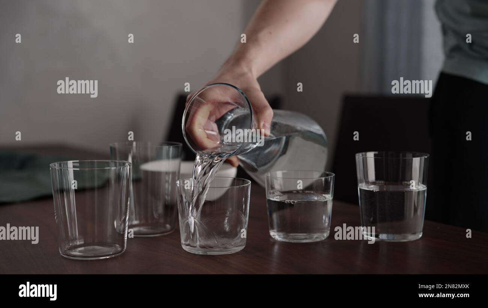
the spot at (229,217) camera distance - 34.2 in.
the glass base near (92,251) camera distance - 33.7 in.
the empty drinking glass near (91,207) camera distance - 33.3 in.
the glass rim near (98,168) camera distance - 33.3 in.
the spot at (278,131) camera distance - 40.0 in.
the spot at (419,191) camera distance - 36.3 in.
